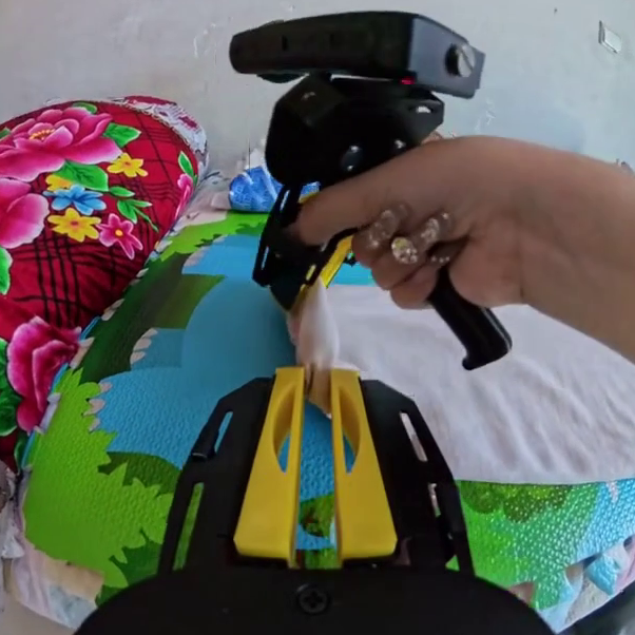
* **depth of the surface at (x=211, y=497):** 6.4 cm
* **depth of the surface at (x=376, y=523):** 5.8 cm
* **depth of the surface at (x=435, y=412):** 23.6 cm
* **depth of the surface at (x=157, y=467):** 19.4 cm
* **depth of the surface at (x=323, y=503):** 17.8 cm
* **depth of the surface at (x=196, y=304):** 34.7 cm
